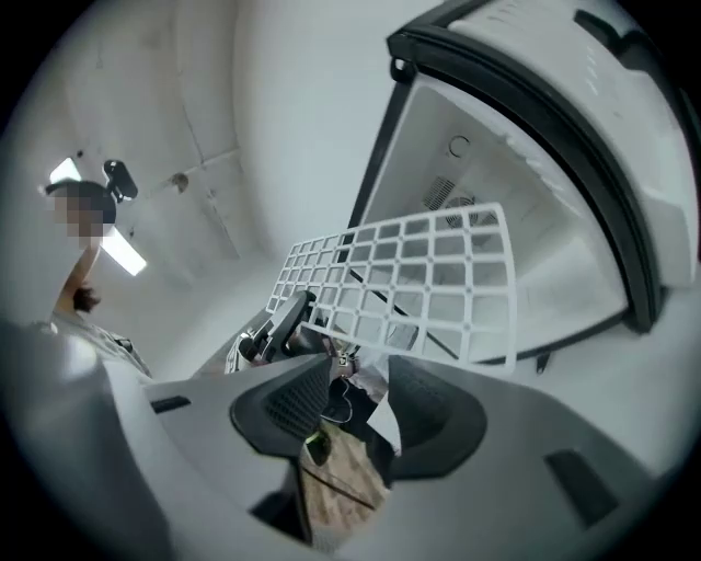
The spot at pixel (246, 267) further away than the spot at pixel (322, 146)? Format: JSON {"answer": true}
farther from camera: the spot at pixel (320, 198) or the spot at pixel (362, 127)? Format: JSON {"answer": "spot at pixel (320, 198)"}
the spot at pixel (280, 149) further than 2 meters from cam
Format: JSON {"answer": false}
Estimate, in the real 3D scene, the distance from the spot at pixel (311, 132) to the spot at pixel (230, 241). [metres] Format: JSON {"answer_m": 2.413}
